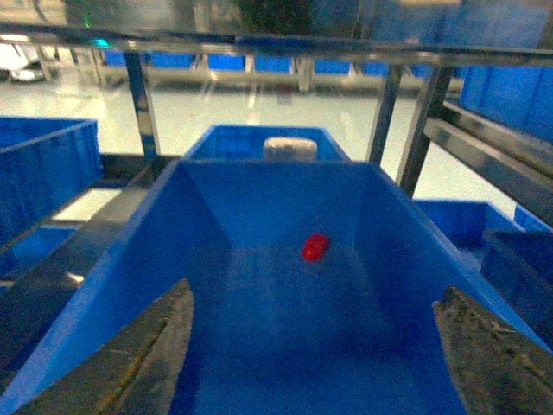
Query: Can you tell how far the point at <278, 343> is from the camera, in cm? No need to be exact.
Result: Roughly 47 cm
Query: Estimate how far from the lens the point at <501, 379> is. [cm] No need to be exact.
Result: Roughly 7 cm
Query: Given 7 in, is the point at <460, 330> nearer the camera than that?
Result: Yes
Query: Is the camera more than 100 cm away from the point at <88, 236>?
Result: No
